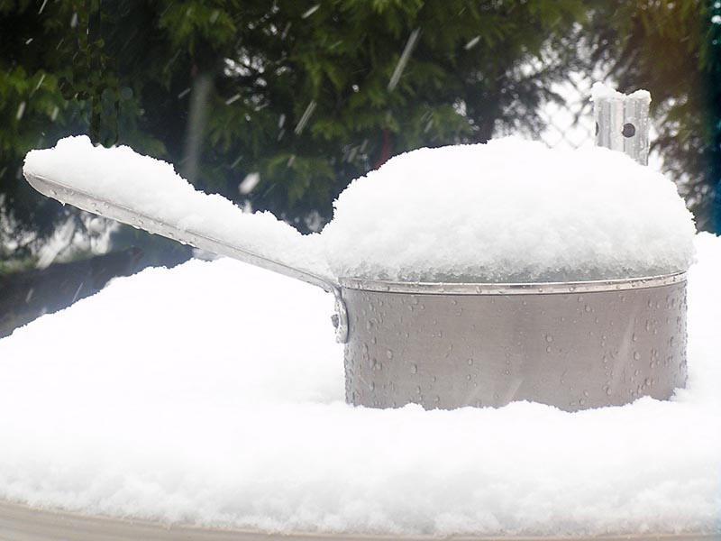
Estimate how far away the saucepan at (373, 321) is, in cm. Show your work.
Edge pixels: (24, 177), (651, 98)
Real size ≈ 33.6 cm
Size in pixels = √((651 − 24)² + (177 − 98)²) = 632 px
Focal length ≈ 2240 px
Depth = focal length × real size / size in pixels = 2240 × 33.6 / 632 = 119.1 cm
